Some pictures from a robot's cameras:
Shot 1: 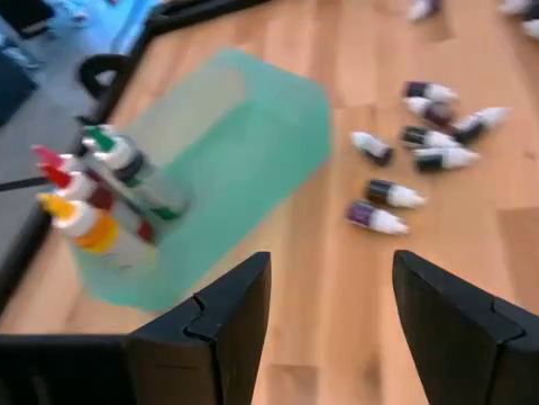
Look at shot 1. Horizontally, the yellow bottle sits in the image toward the left.
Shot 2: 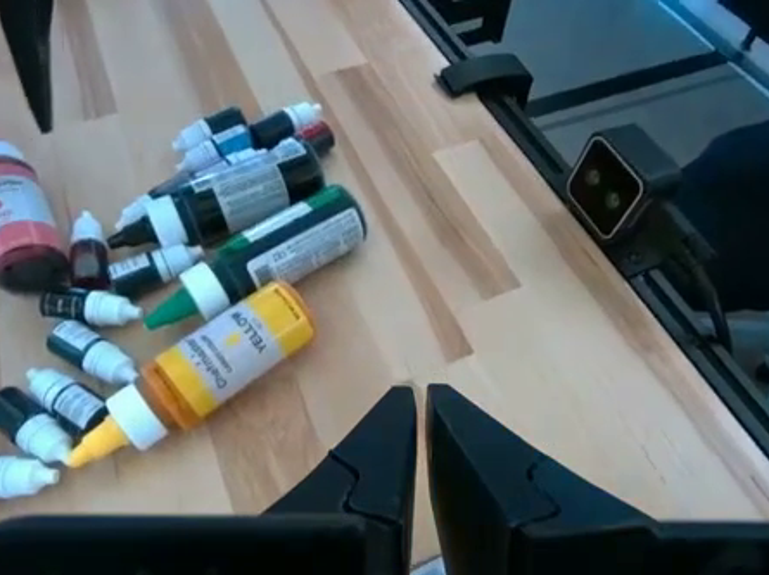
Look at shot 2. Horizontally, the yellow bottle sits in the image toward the left.
